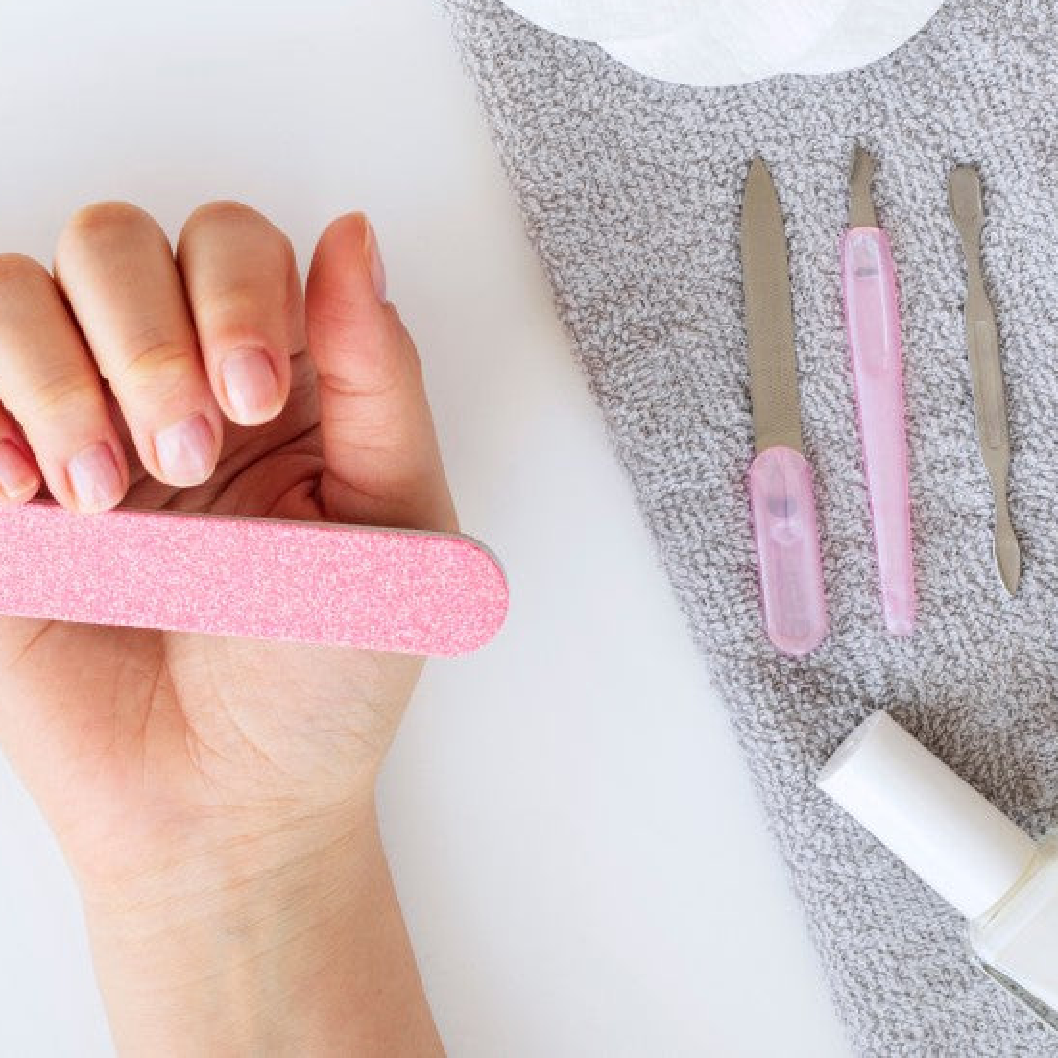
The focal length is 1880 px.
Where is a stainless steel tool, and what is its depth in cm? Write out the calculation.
Pixel: (987, 373)
Endpoints: (964, 166), (1010, 590)
Apparent size = √((1010 - 964)² + (590 - 166)²) = 426 px
True size ≈ 8.5 cm
Distance = focal length × true size / apparent size = 1880 × 8.5 / 426 = 37.5 cm
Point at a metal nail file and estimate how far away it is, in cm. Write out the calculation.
Pixel: (780, 431)
Endpoints: (757, 160), (797, 653)
Apparent size = √((797 - 757)² + (653 - 160)²) = 495 px
True size ≈ 9.9 cm
Distance = focal length × true size / apparent size = 1880 × 9.9 / 495 = 37.6 cm
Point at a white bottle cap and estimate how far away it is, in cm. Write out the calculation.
Pixel: (928, 815)
Endpoints: (843, 744), (1010, 888)
Apparent size = √((1010 - 843)² + (888 - 744)²) = 221 px
True size ≈ 4.2 cm
Distance = focal length × true size / apparent size = 1880 × 4.2 / 221 = 35.7 cm
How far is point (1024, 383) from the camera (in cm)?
37.8
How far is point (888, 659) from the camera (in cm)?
38.1
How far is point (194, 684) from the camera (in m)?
0.36
